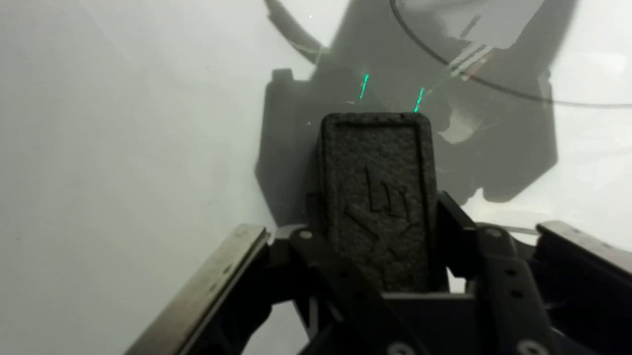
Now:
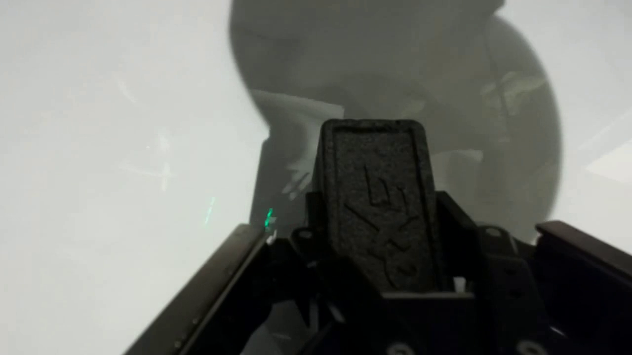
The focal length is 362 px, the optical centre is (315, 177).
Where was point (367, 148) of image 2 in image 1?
moved
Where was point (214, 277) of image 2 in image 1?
on the gripper
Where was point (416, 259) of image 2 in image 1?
moved
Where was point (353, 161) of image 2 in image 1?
moved
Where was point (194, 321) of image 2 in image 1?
on the gripper
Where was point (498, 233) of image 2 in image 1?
on the gripper
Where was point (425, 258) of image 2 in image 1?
moved
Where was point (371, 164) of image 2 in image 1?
moved
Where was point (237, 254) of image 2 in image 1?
on the gripper
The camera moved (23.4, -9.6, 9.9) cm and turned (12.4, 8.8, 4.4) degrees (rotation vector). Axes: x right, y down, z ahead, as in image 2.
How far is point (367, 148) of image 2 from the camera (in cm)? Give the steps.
Same point in image 1: it moved, so can't triangulate
Depth by eye ≈ 16.0 cm
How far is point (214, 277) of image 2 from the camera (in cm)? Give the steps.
Same point in image 1: it moves with the camera, so can't triangulate
Depth by eye ≈ 9.9 cm
